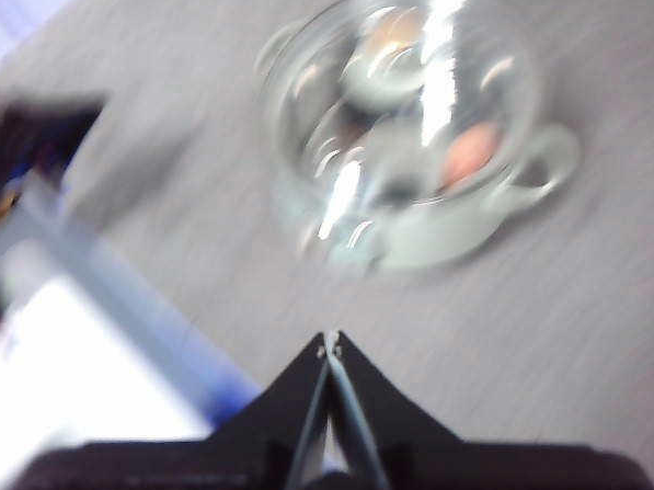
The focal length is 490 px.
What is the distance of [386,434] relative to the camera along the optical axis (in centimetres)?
8.0

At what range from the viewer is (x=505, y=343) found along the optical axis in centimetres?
45.9

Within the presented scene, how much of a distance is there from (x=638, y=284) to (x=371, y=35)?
33.3cm

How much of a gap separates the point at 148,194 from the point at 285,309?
0.776 ft

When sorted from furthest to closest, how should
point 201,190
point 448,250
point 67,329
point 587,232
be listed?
point 201,190
point 67,329
point 587,232
point 448,250

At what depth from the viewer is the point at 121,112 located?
0.672 metres

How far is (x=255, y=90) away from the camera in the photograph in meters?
0.649

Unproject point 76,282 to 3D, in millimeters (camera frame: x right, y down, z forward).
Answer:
(-286, 43, 568)

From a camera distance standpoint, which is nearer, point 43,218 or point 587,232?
point 587,232

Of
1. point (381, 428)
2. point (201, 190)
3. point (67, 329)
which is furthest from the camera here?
point (201, 190)

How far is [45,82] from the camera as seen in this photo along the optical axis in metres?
0.723

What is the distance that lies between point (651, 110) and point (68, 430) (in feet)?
2.271

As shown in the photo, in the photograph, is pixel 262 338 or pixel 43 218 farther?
pixel 43 218

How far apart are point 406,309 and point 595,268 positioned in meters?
0.184

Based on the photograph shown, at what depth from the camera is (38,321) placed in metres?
0.547

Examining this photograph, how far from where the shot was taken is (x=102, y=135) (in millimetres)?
660

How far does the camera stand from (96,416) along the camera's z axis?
0.490 m

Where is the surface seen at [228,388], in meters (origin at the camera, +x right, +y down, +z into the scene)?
(-0.097, 0.142, 0.487)

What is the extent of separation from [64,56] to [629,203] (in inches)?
30.31

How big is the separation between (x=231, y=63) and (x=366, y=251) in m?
0.391

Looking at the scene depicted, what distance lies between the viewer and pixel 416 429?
82mm

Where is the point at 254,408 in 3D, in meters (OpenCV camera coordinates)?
(-0.013, 0.029, 0.089)

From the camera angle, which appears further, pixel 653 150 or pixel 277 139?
pixel 653 150
